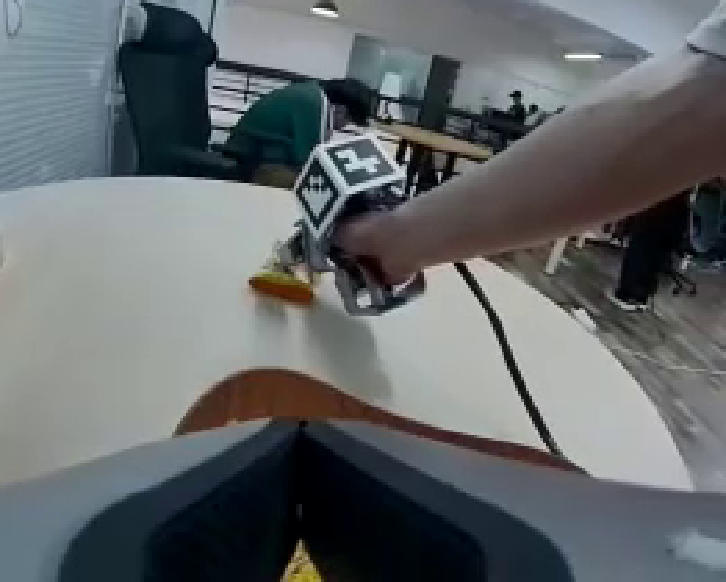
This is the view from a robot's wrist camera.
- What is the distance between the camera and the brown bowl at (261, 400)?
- approximately 0.248 metres
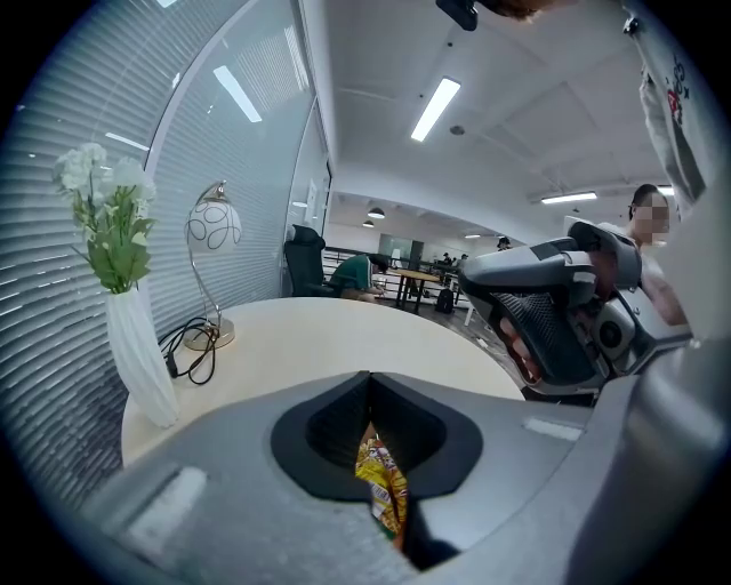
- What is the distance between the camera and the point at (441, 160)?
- approximately 2.879 metres
